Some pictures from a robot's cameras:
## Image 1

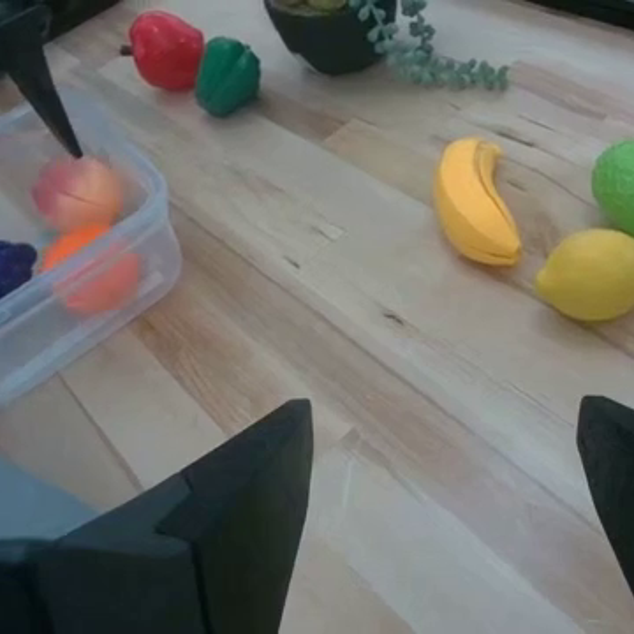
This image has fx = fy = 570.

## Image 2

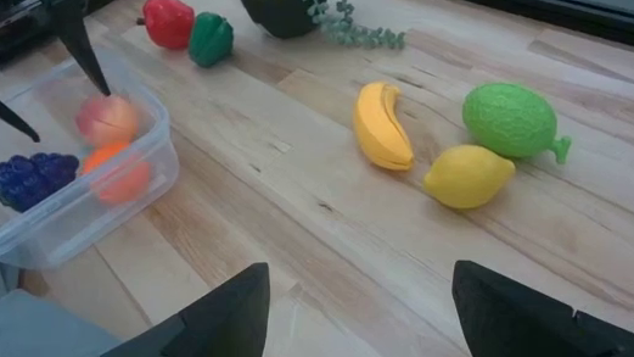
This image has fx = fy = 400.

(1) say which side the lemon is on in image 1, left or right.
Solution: right
